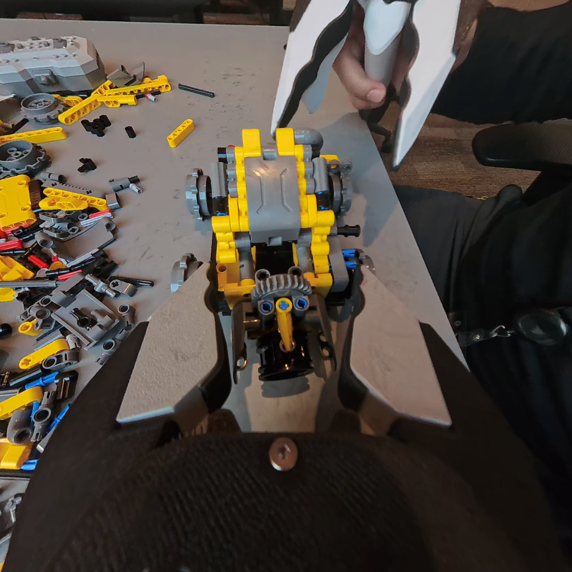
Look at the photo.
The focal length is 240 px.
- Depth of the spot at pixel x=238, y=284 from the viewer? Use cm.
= 12.8
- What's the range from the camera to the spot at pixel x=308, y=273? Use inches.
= 4.9
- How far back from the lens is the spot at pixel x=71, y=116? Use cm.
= 25.3
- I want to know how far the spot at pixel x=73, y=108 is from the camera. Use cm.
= 25.5
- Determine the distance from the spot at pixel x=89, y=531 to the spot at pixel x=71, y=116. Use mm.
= 363
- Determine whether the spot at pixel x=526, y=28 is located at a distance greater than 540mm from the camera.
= nope
